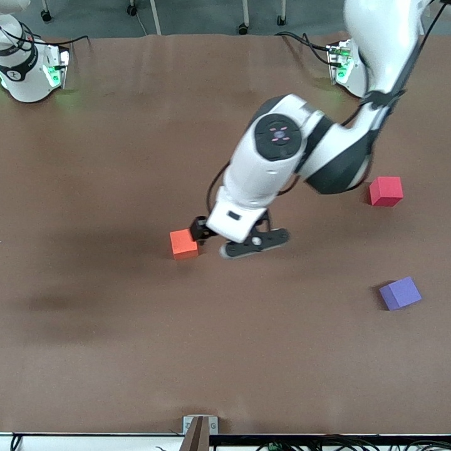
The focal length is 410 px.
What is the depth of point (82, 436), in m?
0.97
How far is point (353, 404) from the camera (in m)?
0.97
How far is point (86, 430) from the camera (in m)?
0.96
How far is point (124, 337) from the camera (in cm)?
103.8
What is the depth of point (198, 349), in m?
1.02
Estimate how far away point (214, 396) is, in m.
0.98
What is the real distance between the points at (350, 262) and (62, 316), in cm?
76.4
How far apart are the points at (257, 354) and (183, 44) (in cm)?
98.9
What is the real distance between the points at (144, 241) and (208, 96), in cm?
50.3
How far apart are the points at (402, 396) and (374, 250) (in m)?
0.36
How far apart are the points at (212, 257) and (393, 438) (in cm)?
60.0
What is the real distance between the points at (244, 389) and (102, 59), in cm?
108.9
